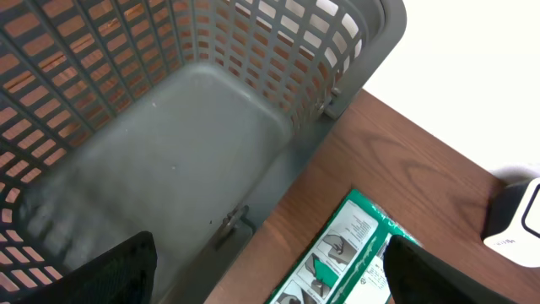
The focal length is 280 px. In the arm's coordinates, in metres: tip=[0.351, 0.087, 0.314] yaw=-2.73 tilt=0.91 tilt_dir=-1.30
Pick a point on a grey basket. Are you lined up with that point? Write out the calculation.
Grey basket: at (251, 64)
Where the gripper would land if it went straight down: (228, 274)
Gap right in the picture ~ 0.009 m
Gap up in the picture ~ 0.306 m
Picture right, in the arm's axes = (cos(yaw), sin(yaw)) = (cos(-2.73), sin(-2.73)) = (-0.916, -0.400)
Picture up, in the arm's axes = (-sin(yaw), cos(yaw)) = (0.400, -0.916)
Move = gap right * picture right + gap up * picture up = 0.009 * (-0.916, -0.400) + 0.306 * (0.400, -0.916) = (0.114, -0.284) m
Target = tip + move = (0.351, 0.087) + (0.114, -0.284) = (0.465, -0.197) m
Length of the move = sqrt(0.114**2 + (-0.284)**2) = 0.306 m
Lined up (within 0.02 m)? 0.306 >= 0.02, so no
